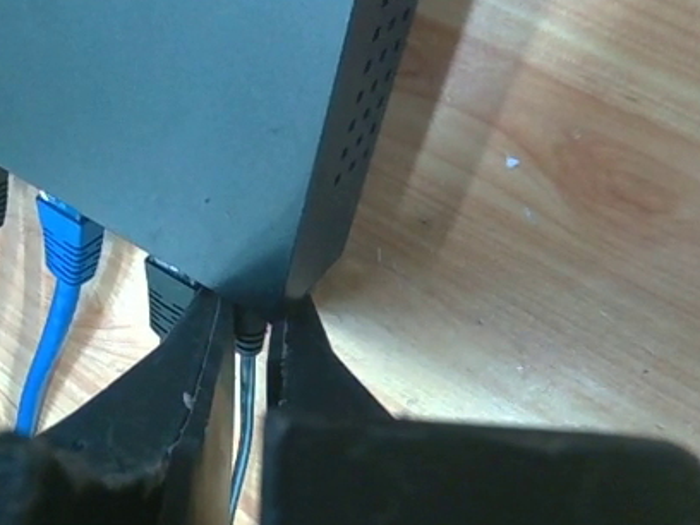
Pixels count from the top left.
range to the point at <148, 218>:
0.125 m
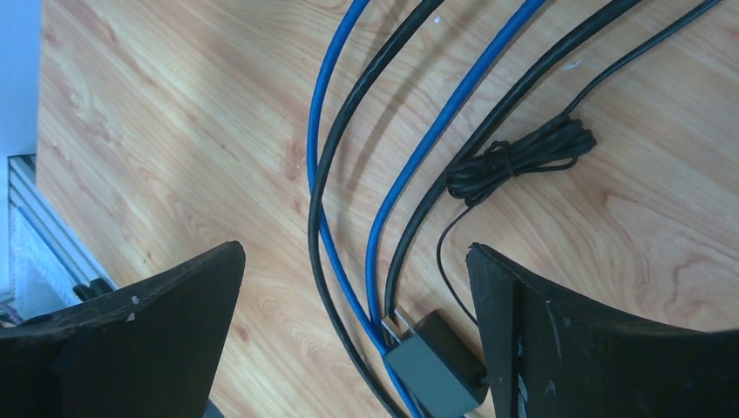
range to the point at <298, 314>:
0.279 m
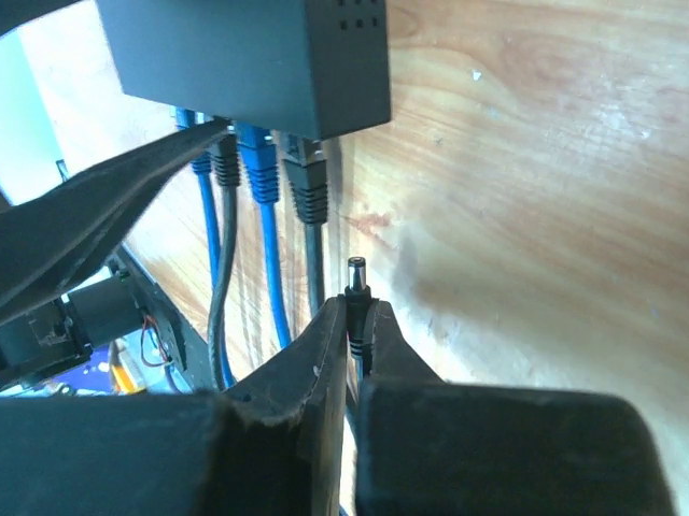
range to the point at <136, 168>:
0.141 m
